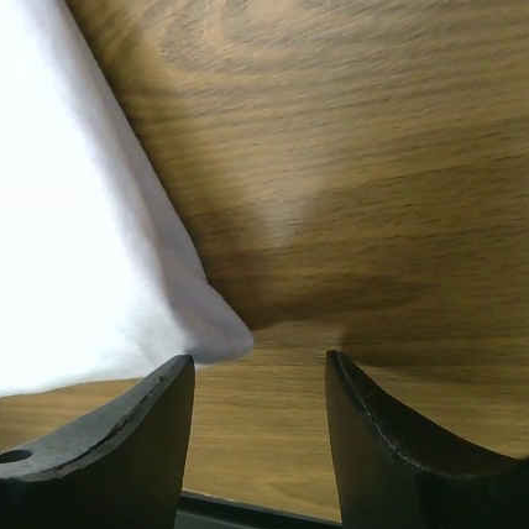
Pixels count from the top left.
Side offset from my fingertips to the white cloth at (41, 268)? Left: 7.2 centimetres
Would the gripper still be short of the white cloth after advancing 4.3 centimetres in the direction it points? No
